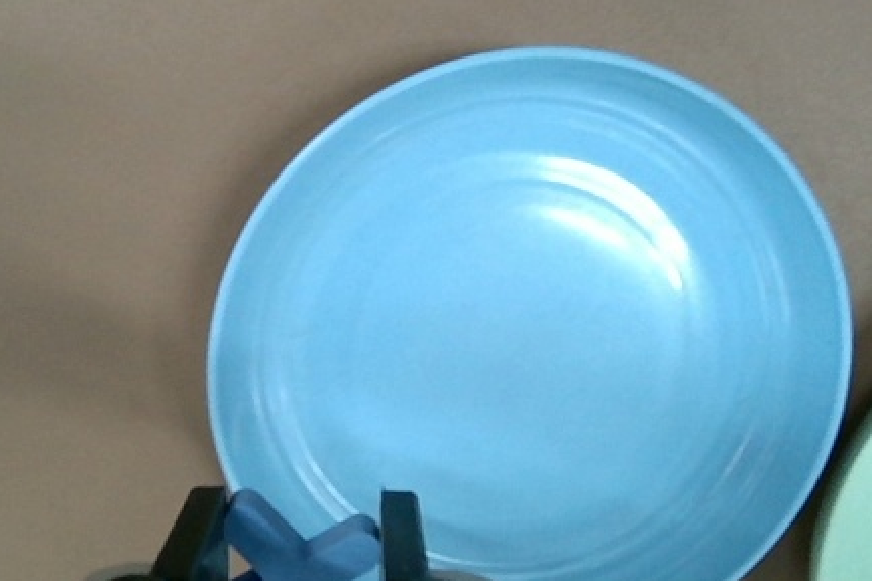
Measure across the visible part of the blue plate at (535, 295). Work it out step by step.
Physical span ≈ 19.4 cm
Edge pixels: (258, 207), (831, 443)
Apparent span = √((831 − 258)² + (443 − 207)²) = 620 px
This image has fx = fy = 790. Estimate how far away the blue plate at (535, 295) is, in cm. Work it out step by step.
Depth = focal length × physical span / apparent span = 790 × 19.4 / 620 = 24.7 cm
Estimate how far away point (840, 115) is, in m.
0.25
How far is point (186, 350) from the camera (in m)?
0.26
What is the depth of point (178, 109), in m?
0.24
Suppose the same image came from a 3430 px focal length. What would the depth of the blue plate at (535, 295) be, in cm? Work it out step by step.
Depth = focal length × physical span / apparent span = 3430 × 19.4 / 620 = 107.3 cm
